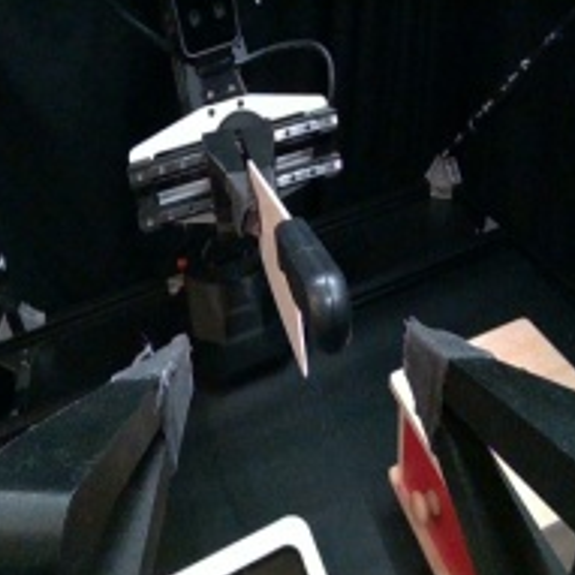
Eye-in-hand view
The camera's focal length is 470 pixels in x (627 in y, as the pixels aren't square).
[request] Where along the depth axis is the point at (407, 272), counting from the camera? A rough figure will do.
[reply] 698 mm
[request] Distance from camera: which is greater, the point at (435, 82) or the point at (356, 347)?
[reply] the point at (435, 82)
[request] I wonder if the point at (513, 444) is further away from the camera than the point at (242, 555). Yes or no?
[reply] no
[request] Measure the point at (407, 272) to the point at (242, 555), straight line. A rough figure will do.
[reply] 400 mm
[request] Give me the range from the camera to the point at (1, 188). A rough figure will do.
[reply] 640 mm
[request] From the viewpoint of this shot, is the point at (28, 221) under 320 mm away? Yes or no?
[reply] no
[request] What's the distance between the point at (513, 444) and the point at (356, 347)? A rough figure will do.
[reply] 543 mm
